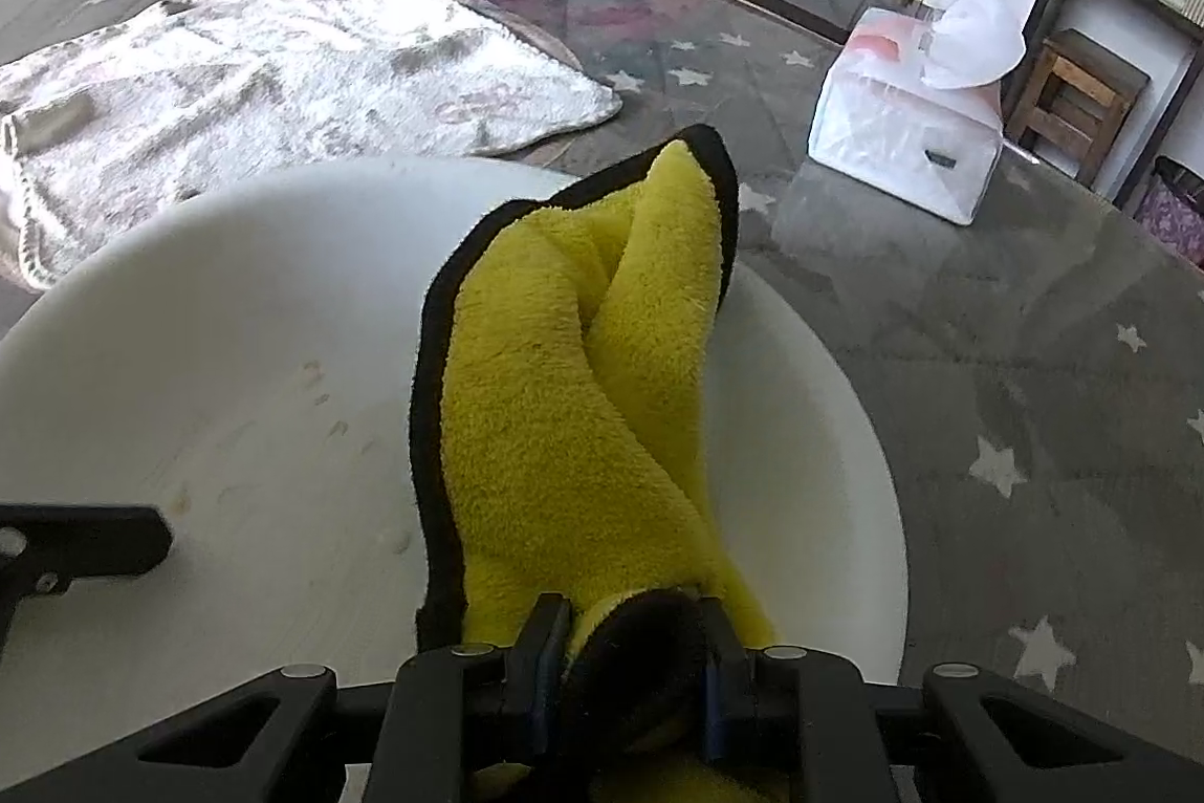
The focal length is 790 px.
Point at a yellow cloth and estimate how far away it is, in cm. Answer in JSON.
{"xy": [572, 313], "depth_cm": 14.8}
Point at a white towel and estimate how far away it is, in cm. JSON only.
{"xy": [328, 58], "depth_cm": 33.0}
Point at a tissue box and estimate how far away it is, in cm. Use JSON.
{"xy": [887, 129], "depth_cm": 32.8}
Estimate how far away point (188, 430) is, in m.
0.19
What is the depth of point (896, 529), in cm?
17.0
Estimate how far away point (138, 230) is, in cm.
18.8
